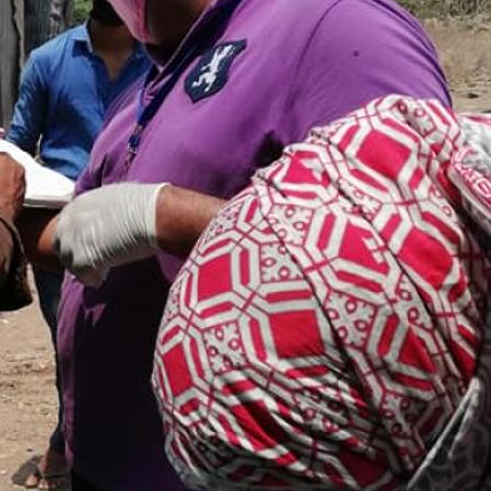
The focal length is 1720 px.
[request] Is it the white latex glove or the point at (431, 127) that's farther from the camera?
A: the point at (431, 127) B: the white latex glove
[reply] B: the white latex glove
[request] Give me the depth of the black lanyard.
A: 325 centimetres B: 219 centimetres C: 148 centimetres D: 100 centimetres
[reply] B: 219 centimetres
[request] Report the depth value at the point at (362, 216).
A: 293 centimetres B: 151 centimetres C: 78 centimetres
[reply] B: 151 centimetres
